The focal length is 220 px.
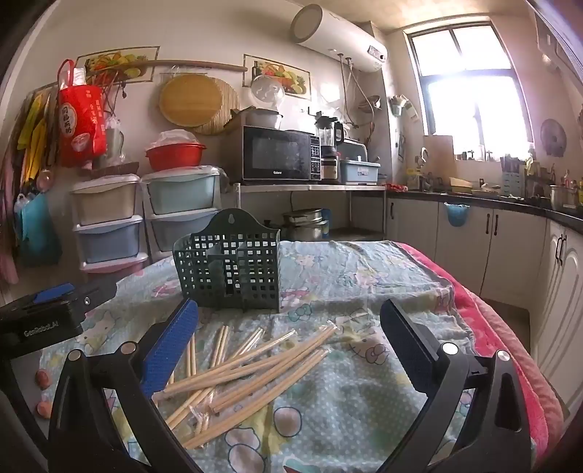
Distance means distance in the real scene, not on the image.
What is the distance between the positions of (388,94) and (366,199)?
1.069m

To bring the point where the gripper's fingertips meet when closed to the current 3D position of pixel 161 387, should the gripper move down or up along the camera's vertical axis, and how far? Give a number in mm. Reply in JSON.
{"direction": "down", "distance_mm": 21}

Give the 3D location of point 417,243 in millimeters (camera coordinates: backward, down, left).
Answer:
(-1422, 33, -919)

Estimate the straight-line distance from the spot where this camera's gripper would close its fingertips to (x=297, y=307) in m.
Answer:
0.227

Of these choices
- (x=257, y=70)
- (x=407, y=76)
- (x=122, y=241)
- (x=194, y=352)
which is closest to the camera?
(x=194, y=352)

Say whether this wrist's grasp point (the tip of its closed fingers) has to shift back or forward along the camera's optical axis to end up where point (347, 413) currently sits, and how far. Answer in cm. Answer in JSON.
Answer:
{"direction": "forward", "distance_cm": 2.0}

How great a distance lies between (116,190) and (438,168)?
7.310 ft

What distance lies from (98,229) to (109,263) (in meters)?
0.150

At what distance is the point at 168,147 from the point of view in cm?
77.9

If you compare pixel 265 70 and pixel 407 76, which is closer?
pixel 265 70

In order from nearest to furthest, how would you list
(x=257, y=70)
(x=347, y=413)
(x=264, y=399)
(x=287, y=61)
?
(x=347, y=413) → (x=264, y=399) → (x=257, y=70) → (x=287, y=61)

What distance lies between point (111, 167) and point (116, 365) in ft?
3.225

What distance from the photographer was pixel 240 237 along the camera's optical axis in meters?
0.400

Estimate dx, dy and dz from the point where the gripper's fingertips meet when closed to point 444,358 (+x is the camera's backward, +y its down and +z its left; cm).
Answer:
(7.3, 0.6, -5.3)

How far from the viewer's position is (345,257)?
0.603 metres

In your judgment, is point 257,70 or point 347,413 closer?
point 347,413

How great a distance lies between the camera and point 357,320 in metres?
0.306

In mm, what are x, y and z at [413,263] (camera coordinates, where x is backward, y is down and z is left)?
(-519, 64, -324)

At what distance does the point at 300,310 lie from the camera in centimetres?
33.8

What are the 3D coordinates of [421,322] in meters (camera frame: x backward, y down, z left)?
(-0.276, 0.124, -0.197)

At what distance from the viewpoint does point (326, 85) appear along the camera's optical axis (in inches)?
61.65

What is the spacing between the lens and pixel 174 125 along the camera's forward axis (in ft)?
3.312

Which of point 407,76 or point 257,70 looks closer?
point 257,70

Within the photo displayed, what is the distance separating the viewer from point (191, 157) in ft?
2.827

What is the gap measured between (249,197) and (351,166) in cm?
69.5

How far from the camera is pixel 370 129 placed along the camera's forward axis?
175.0cm

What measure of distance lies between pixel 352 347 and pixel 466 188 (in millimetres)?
1684
